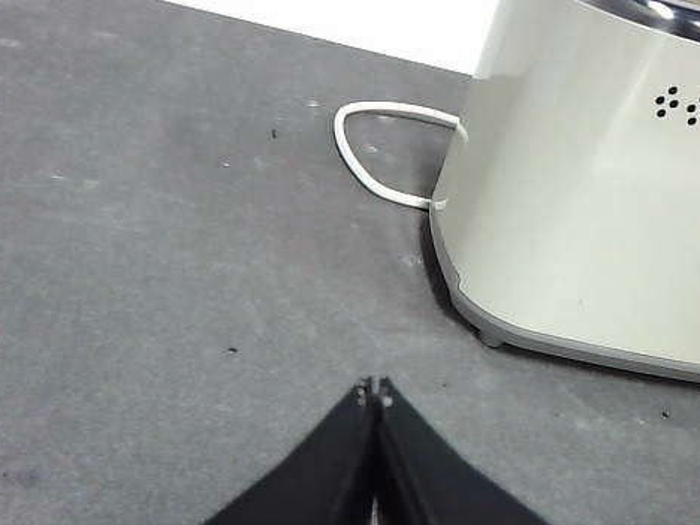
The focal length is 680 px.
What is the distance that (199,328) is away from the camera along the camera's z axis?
316mm

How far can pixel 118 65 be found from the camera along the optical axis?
544 millimetres

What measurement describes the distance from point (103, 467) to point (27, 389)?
4.8 cm

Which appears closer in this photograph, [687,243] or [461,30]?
[687,243]

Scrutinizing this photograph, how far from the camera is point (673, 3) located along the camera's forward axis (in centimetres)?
25.4

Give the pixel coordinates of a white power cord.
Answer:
(353, 165)

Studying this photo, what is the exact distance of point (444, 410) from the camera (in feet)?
1.008

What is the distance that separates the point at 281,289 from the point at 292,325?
29mm

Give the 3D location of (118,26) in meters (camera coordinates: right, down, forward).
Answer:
(-0.207, -0.212, 0.620)

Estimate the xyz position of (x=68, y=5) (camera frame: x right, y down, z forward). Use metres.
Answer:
(-0.257, -0.235, 0.634)

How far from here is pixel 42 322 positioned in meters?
0.296

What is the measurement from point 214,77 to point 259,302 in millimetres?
301

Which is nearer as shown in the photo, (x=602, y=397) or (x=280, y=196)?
(x=602, y=397)

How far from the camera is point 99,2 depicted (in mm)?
660

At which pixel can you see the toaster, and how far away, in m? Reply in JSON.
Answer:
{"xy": [631, 190], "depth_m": 0.287}

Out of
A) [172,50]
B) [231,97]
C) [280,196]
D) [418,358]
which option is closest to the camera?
[418,358]

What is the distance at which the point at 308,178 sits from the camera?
1.518 feet

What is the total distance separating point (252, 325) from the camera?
1.066 feet

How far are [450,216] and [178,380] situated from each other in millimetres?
171
